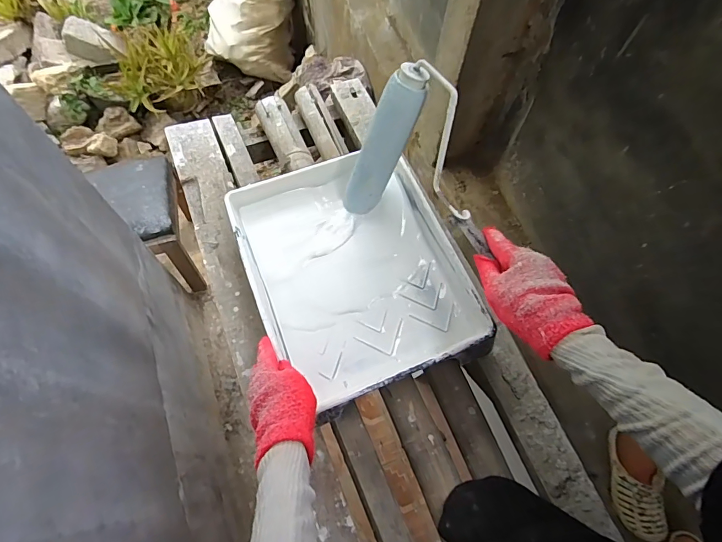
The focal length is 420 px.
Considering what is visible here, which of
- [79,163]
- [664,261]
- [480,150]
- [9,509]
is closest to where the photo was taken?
[9,509]

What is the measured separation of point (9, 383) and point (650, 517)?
1.179 meters

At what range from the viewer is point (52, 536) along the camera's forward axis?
1.685 feet

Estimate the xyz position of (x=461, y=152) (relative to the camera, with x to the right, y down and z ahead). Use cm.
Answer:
(30.1, -35.6, 126.6)

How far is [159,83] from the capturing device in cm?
204.3

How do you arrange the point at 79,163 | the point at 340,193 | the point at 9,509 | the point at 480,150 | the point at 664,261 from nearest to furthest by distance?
the point at 9,509, the point at 340,193, the point at 664,261, the point at 480,150, the point at 79,163

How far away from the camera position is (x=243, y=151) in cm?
76.8

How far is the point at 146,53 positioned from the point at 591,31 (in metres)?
1.989

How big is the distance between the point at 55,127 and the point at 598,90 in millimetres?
2407

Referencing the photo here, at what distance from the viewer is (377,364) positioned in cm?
57.2

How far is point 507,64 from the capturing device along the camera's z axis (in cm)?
102.4

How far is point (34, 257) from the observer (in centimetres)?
68.7

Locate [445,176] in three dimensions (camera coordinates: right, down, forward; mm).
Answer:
(259, -289, 1296)

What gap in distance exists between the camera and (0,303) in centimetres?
56.4

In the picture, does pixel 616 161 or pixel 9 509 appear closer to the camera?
pixel 9 509

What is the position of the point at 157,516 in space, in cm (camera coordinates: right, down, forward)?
(-38.8, 46.9, 80.4)

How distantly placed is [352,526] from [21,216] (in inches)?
27.58

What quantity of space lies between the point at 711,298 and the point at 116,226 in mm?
1329

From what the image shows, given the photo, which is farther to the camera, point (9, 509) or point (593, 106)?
point (593, 106)

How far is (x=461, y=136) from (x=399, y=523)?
3.358ft

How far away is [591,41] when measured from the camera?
2.659 feet

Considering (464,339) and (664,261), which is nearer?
(464,339)

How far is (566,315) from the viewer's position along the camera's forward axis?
16.46 inches
